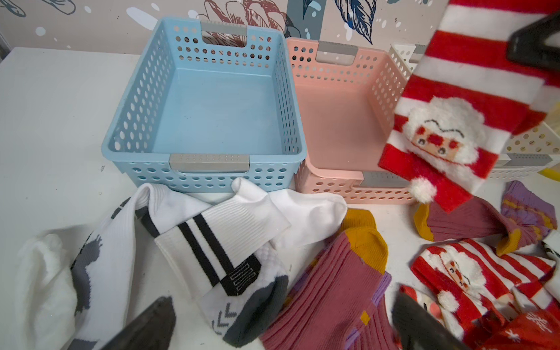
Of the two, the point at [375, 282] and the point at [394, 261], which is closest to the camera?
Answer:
It's the point at [375, 282].
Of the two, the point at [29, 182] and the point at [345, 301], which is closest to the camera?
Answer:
It's the point at [345, 301].
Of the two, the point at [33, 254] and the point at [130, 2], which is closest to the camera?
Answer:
It's the point at [33, 254].
